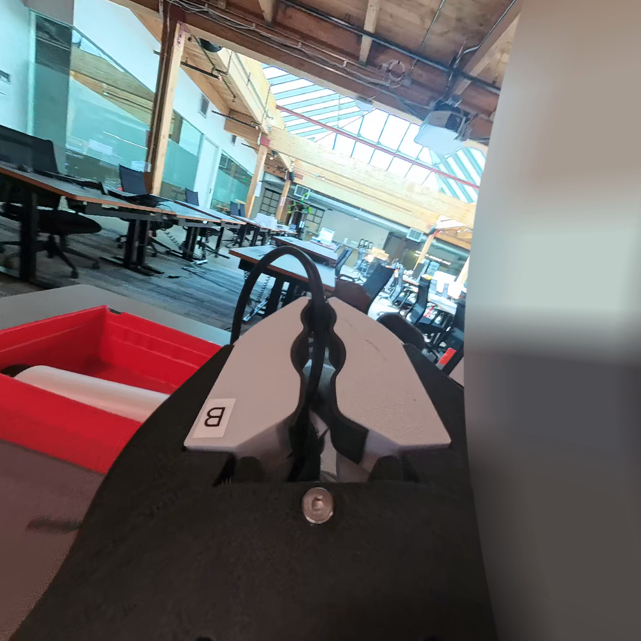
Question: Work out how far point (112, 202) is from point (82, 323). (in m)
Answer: 2.201 m

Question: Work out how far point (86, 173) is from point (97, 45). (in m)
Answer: 1.747 m

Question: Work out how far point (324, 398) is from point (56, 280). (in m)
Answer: 2.929 m

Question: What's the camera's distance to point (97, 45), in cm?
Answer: 387.8 cm

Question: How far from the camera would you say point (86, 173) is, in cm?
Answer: 440.7 cm

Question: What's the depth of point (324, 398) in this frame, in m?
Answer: 0.225 m

